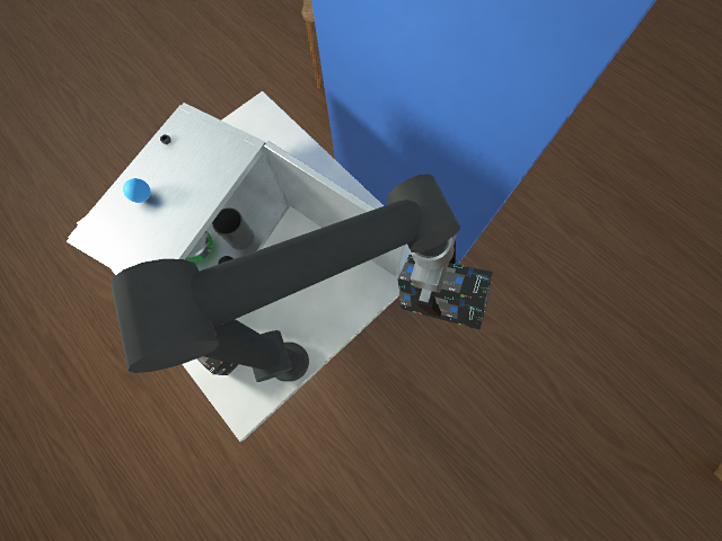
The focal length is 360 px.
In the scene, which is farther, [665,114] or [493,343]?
[665,114]

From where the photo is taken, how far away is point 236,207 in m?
0.922

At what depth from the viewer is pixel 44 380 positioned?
1.740 metres

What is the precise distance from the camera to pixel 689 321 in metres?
1.763

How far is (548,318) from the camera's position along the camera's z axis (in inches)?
70.12

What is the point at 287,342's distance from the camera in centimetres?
80.3

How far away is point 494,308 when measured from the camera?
1.801 meters

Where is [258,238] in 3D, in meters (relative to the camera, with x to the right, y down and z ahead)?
(-0.251, -0.079, 0.896)

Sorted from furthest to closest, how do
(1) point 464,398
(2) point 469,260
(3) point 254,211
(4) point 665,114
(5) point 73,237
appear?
(4) point 665,114 → (2) point 469,260 → (1) point 464,398 → (3) point 254,211 → (5) point 73,237

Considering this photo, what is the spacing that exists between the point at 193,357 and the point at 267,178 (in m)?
0.590

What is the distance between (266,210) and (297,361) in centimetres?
38.9

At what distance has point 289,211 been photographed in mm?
934

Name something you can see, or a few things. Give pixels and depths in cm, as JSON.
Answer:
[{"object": "mug", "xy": [229, 224], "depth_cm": 88.1}, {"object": "ball", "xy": [137, 191], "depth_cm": 63.0}, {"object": "box", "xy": [454, 295], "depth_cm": 65.2}]

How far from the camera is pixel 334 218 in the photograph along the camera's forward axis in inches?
31.25

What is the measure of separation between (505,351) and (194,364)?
141.8 cm

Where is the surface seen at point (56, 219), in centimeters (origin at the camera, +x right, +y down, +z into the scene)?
(-166.8, -28.2, 199.5)

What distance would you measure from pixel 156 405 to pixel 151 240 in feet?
4.546

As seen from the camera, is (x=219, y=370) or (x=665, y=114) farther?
(x=665, y=114)
